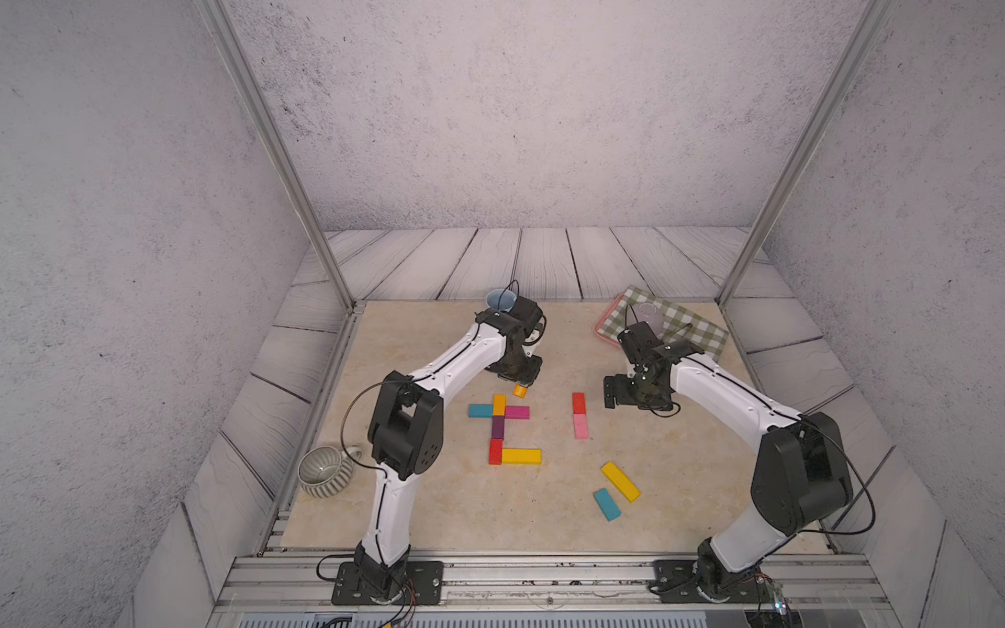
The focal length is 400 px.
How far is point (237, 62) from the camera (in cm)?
75.8
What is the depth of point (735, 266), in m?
1.160
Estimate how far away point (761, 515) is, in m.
0.500
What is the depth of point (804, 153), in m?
0.892
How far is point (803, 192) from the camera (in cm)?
93.0
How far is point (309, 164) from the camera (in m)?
0.940
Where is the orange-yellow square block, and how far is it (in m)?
(499, 398), 1.005 m
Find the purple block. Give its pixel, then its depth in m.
(498, 421), 0.962 m
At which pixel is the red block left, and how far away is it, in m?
(495, 445), 0.933 m
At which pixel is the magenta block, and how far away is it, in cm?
(513, 412), 98.4 cm
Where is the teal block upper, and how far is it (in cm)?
(476, 410), 98.1 cm
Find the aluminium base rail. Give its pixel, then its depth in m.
(848, 590), 0.740 m
